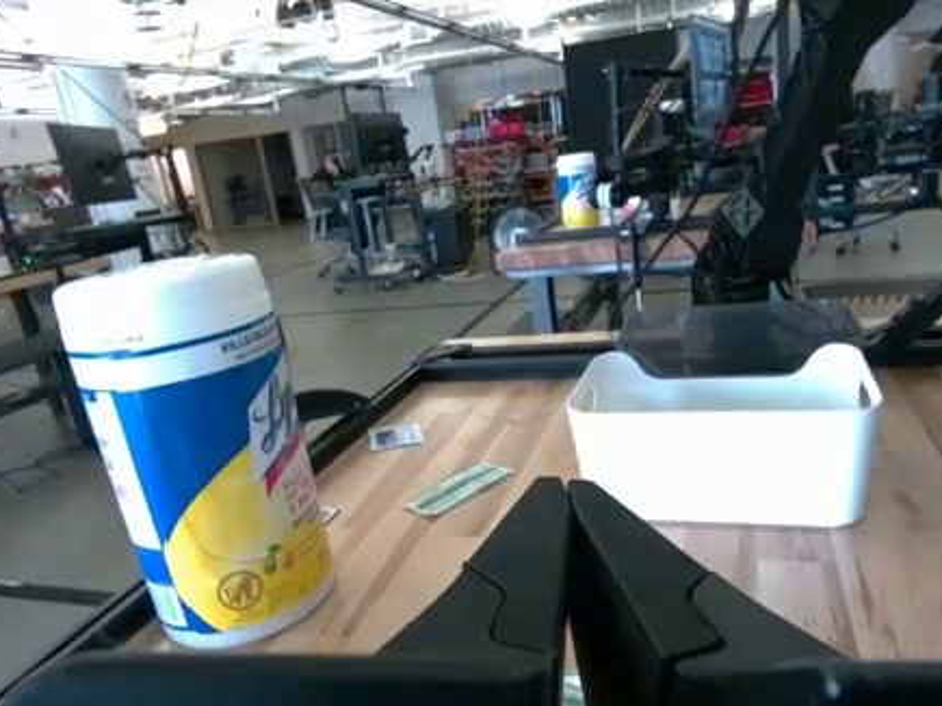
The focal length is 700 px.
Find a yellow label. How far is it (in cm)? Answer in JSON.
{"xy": [247, 542], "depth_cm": 38.0}
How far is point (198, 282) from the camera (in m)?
0.336
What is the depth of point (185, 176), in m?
4.948
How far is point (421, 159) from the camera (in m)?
5.006
